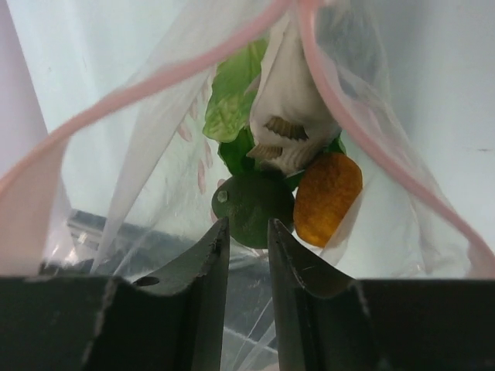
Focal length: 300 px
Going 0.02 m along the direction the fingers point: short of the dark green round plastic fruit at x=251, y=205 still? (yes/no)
Yes

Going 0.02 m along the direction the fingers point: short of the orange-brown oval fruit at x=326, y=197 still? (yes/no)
Yes

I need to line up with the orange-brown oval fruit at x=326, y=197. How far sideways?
Probably 5.3 cm right.

